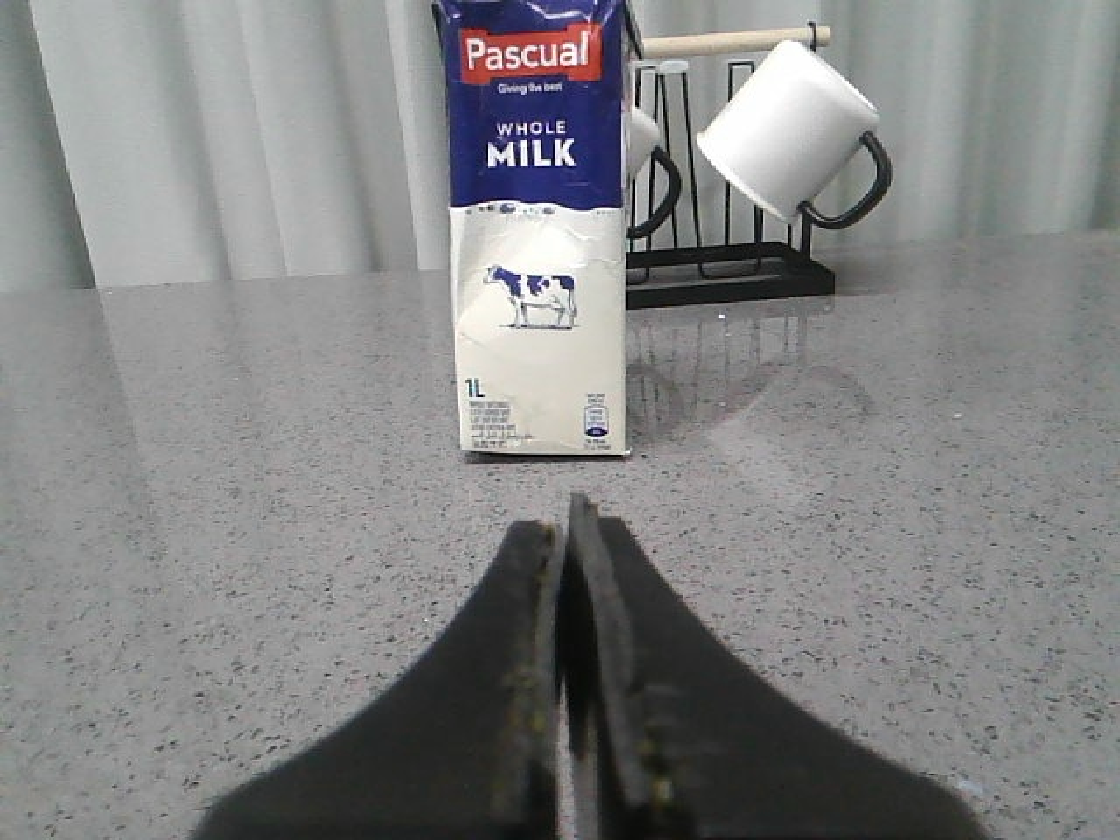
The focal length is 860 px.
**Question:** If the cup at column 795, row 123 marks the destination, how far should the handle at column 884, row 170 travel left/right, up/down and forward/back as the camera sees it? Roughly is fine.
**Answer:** left 60 millimetres; up 28 millimetres; back 10 millimetres

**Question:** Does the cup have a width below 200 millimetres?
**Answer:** yes

